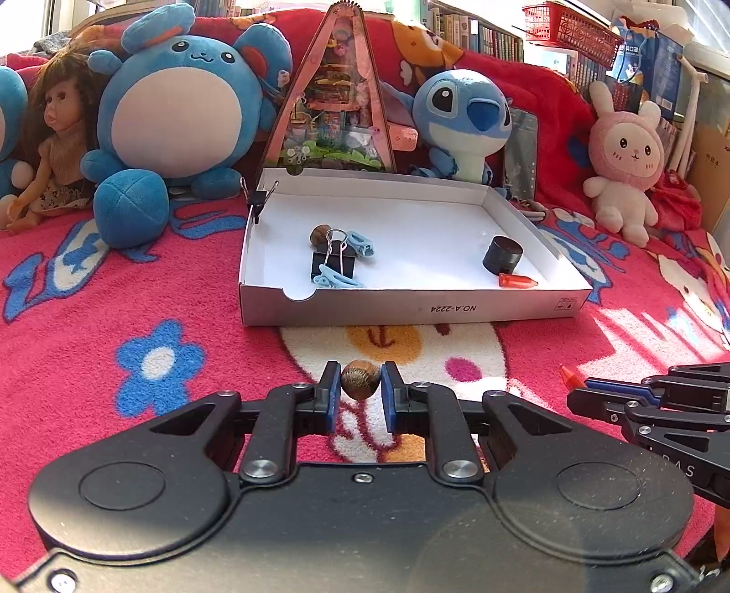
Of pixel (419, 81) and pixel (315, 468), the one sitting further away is pixel (419, 81).
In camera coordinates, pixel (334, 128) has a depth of 388 millimetres.
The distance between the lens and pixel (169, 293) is 230 millimetres.
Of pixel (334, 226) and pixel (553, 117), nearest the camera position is pixel (334, 226).
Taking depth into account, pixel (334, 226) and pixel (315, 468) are 300 millimetres apart.
